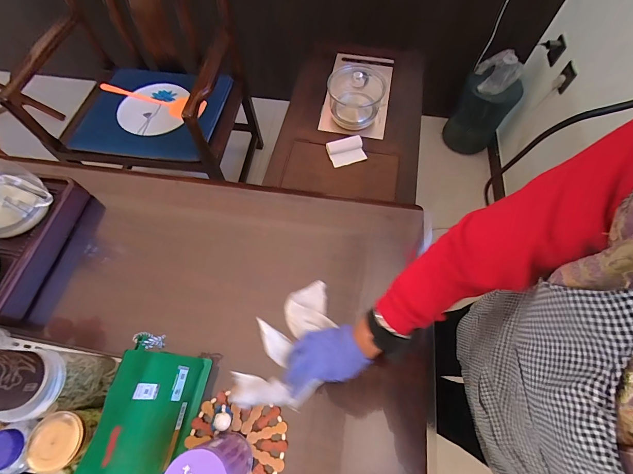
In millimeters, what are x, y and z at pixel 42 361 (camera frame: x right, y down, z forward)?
(-362, 165, 406)

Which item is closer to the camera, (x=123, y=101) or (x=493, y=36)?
(x=123, y=101)

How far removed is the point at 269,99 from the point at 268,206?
139.2 centimetres

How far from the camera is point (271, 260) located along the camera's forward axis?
664 mm

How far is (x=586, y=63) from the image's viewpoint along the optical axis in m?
1.17

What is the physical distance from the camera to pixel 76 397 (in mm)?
464

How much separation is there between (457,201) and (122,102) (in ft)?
5.99

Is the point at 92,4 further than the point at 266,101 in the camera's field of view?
No

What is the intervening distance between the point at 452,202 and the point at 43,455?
6.686ft

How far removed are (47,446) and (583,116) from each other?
2.172 feet

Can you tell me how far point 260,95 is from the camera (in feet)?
6.22

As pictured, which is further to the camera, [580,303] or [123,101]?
[123,101]

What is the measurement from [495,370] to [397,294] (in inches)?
5.92

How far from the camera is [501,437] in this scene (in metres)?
0.38

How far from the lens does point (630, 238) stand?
0.19m

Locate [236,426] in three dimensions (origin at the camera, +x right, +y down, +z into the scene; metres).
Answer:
(-0.133, 0.317, 0.514)

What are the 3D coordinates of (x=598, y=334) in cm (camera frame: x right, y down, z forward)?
(19.3, 6.7, 21.0)

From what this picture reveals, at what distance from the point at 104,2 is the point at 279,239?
3.767 ft

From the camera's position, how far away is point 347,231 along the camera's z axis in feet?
2.22

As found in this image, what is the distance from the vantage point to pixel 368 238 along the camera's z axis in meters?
0.67

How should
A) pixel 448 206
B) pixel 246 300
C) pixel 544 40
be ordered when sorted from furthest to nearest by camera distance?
pixel 448 206, pixel 544 40, pixel 246 300

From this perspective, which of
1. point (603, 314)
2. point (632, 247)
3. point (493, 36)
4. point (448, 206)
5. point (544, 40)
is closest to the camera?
point (632, 247)

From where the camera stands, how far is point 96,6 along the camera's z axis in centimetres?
110.0
